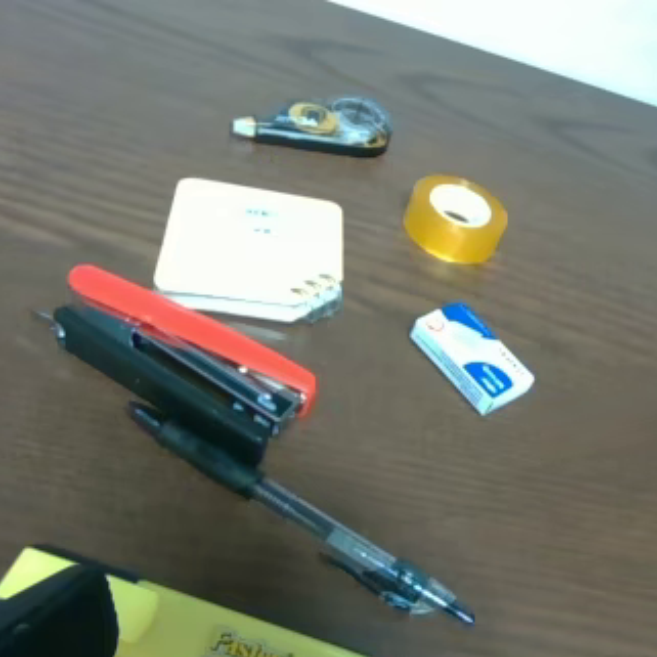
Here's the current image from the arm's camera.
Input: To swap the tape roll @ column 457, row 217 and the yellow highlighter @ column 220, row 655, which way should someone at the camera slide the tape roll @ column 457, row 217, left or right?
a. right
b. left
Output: b
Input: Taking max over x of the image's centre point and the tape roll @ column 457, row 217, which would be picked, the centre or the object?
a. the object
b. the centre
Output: a
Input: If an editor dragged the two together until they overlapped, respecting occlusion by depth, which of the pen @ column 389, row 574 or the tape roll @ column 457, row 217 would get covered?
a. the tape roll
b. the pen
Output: a
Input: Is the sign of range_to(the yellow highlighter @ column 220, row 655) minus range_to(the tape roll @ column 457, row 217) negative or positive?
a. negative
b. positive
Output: a
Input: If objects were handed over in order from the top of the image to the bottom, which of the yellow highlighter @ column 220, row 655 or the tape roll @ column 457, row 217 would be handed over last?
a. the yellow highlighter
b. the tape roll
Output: a
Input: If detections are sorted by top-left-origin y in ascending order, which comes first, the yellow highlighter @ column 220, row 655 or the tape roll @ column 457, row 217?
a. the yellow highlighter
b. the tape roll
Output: b
